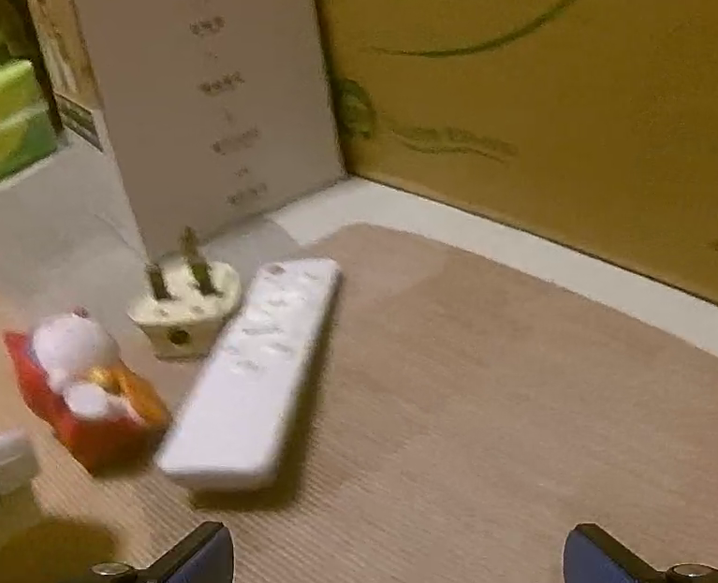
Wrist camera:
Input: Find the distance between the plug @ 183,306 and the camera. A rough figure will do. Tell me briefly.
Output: 30 cm.
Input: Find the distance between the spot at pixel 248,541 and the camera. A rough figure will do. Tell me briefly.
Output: 21 cm.
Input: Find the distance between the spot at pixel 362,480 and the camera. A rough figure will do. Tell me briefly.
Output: 22 cm.
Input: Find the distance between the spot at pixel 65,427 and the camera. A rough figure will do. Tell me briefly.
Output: 23 cm.
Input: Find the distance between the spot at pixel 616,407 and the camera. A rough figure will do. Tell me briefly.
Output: 23 cm.
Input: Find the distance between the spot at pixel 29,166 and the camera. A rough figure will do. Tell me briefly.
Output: 60 cm.
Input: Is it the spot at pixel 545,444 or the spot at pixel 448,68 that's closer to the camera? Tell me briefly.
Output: The spot at pixel 545,444 is nearer.
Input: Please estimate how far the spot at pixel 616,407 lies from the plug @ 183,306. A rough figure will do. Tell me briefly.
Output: Just about 18 cm.
